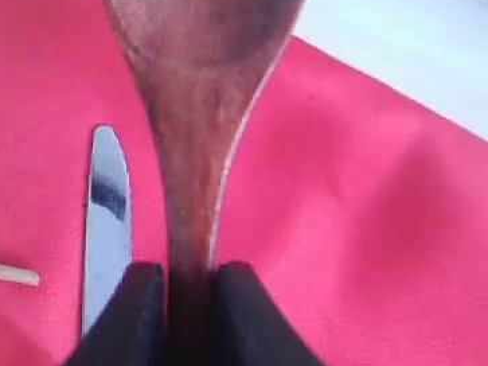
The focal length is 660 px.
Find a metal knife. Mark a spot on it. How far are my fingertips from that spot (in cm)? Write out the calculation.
Where the fingertips would meet: at (183, 303), depth ≈ 12.0 cm
Metal knife: at (109, 199), depth ≈ 24.6 cm
Ahead = object depth - fingertip depth = 24.6 - 12.0 = 12.6 cm
Right of the fingertips ≈ -2.8 cm
Down from the fingertips ≈ -0.5 cm
Distance = √(ahead² + right² + down²) = √(12.6² + (-2.8)² + (-0.5)²) = 12.9 cm
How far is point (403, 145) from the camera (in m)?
0.231
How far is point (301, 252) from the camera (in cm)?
23.1
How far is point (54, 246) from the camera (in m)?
0.245
